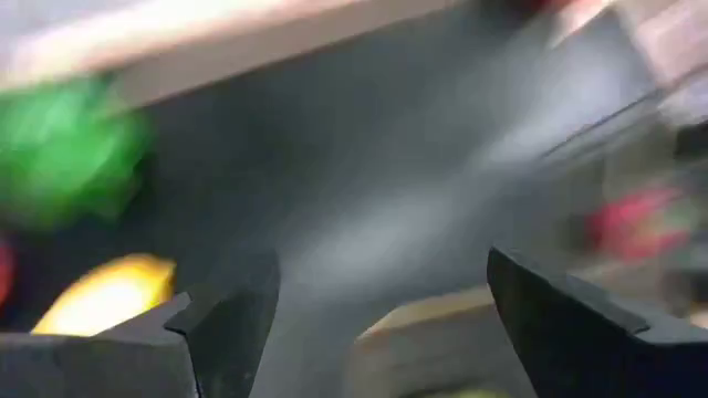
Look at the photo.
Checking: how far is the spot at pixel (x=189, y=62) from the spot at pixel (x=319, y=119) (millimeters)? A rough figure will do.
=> 114
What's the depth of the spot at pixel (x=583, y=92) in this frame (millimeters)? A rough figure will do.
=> 430
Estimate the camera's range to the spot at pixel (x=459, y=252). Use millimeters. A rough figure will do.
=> 350
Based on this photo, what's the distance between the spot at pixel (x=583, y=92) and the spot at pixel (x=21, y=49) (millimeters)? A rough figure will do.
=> 545
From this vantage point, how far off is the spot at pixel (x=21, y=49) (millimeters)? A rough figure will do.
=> 254
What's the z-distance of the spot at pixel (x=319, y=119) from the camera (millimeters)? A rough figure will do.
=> 320
